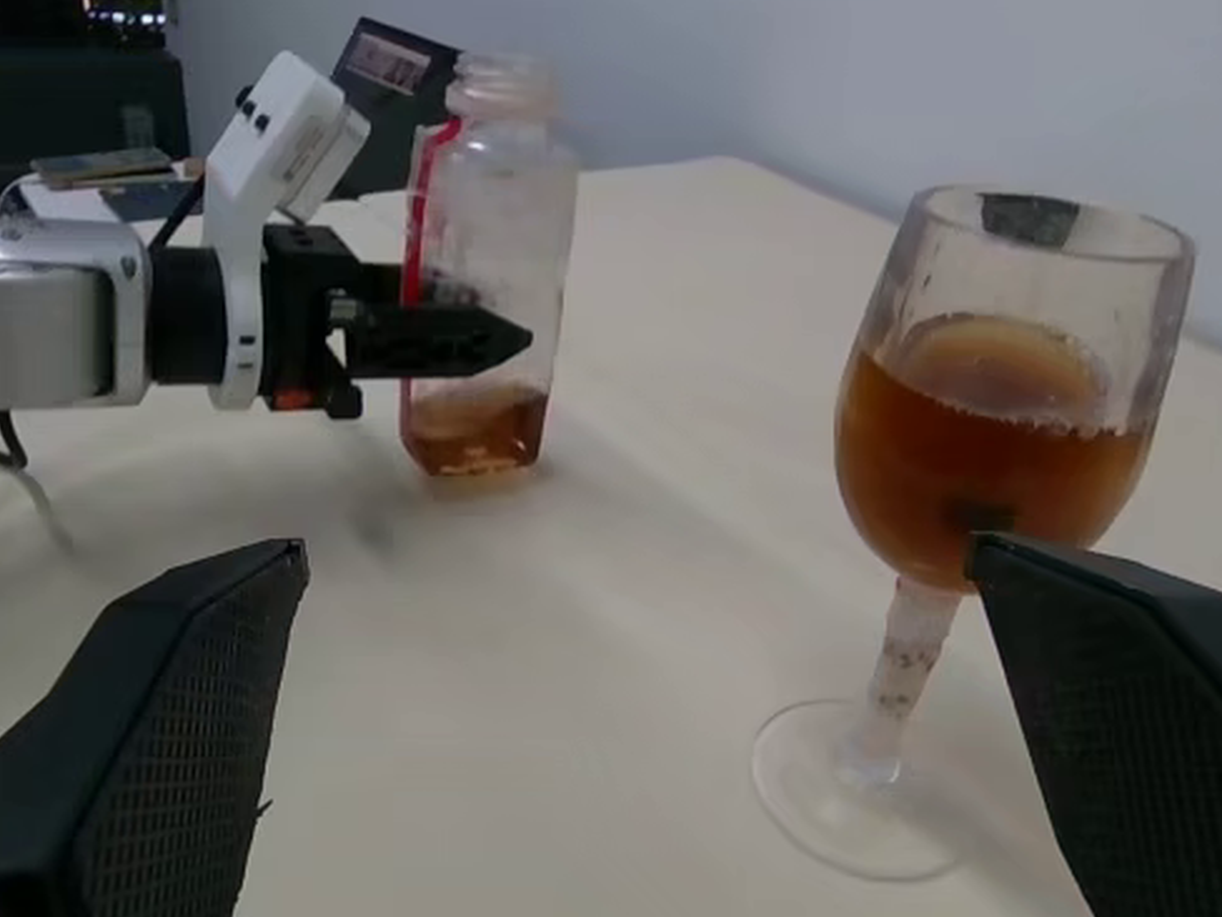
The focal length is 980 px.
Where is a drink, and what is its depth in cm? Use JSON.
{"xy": [972, 432], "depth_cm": 20.1}
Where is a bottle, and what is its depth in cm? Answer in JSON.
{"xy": [499, 189], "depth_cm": 33.3}
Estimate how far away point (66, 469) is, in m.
0.39
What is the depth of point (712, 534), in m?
0.39
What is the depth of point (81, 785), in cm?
6.0
